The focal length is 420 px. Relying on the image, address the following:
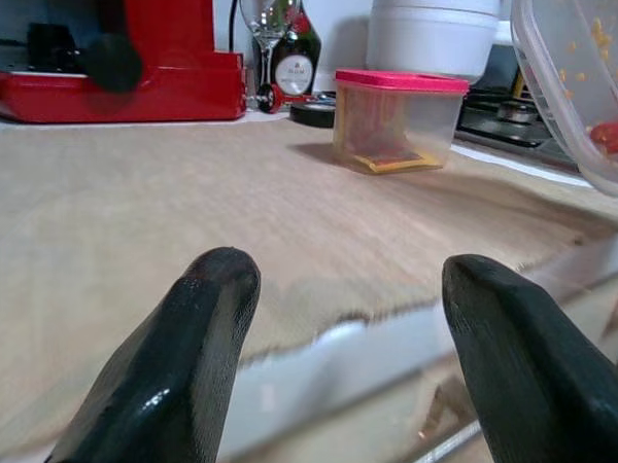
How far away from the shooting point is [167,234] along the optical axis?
0.179 m

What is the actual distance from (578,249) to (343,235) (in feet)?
0.413

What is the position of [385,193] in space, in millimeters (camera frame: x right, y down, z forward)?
(48, -23, 259)

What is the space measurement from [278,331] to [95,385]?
6.9 cm

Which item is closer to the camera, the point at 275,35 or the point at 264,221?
the point at 264,221

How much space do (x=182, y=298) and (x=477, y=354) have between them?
5.9cm

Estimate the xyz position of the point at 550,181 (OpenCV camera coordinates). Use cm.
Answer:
(19.5, -4.0, 33.2)

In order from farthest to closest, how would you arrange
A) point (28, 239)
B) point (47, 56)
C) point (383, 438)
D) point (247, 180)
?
point (47, 56), point (247, 180), point (383, 438), point (28, 239)

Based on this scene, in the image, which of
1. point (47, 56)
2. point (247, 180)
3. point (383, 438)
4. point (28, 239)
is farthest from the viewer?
point (47, 56)

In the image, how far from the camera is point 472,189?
0.936ft

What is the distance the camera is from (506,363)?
71mm

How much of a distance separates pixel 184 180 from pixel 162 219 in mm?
64

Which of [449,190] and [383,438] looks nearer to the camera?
[383,438]

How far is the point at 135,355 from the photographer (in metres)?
0.062

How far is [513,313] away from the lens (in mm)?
70

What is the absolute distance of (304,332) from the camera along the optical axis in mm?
128

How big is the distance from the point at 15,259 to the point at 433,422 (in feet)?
0.692

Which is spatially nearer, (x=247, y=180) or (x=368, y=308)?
(x=368, y=308)

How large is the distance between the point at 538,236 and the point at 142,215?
0.661 feet

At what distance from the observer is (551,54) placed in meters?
0.230

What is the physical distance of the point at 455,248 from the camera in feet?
0.638

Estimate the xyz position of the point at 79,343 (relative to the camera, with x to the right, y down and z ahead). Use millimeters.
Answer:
(-62, 30, 114)

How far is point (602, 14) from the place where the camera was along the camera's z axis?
9.08 inches
